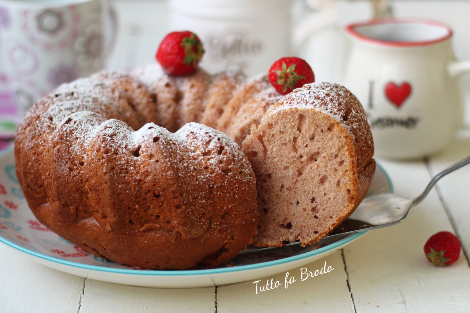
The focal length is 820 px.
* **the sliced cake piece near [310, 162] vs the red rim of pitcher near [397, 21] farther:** red rim of pitcher
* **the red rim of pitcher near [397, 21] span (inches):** 3.3
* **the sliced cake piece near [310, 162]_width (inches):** 3.1
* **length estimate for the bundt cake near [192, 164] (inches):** 8.3
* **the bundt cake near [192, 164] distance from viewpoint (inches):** 18.6
